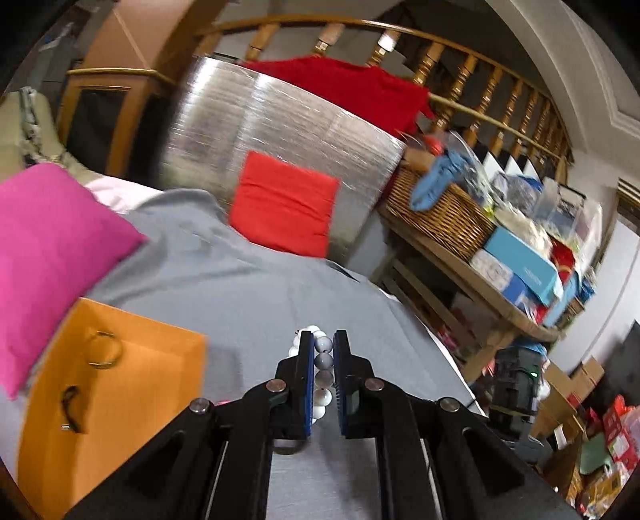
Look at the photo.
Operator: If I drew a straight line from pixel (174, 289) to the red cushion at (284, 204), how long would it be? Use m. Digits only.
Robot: 0.577
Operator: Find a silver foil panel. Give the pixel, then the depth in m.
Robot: (288, 132), 0.876 m
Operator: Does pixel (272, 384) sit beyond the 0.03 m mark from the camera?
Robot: Yes.
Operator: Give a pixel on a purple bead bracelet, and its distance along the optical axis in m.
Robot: Purple bead bracelet not found.
